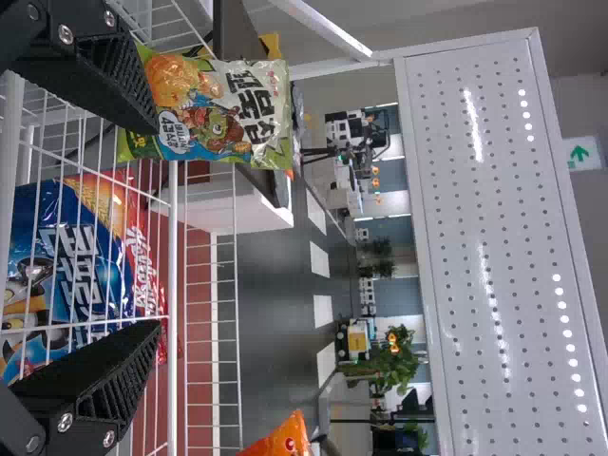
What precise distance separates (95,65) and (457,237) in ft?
1.430

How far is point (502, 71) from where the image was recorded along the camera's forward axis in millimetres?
500

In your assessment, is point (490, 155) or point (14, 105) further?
point (490, 155)

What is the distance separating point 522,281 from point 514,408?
0.144m

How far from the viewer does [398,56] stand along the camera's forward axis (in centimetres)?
53.0

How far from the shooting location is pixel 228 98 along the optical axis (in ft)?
1.584

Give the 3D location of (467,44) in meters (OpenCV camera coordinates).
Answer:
(0.223, -0.255, 0.520)

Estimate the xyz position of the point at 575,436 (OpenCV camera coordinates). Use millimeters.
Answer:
(288, 228, 401)

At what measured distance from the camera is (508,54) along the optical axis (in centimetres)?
50.5

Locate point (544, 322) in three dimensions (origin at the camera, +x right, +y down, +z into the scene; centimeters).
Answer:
(27.3, 11.2, 42.8)

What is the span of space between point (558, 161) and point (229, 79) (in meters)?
0.431

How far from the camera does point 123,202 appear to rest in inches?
18.01

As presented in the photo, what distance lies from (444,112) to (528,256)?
0.698 ft

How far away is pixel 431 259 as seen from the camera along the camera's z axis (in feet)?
1.519

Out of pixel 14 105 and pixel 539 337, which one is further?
pixel 539 337

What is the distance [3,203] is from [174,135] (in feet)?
0.648

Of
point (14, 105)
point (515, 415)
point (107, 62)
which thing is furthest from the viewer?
point (515, 415)

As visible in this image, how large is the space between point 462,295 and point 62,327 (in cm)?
45.3

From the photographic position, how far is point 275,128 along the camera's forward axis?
0.514 meters

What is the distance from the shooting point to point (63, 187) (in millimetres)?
410

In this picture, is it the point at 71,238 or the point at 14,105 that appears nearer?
the point at 14,105

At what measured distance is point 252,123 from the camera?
0.492m

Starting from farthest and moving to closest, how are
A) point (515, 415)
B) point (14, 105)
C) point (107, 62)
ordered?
point (515, 415), point (14, 105), point (107, 62)
